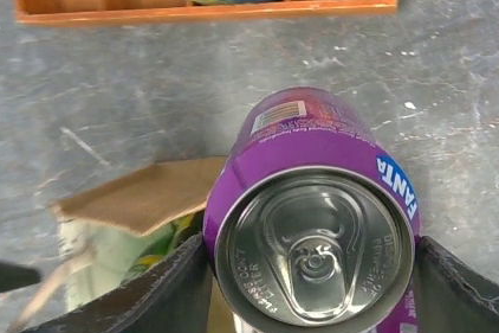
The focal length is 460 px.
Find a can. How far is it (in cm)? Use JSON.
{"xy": [312, 216], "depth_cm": 12.1}
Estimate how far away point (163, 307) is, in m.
0.095
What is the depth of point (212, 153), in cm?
47.0
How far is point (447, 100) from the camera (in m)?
0.415
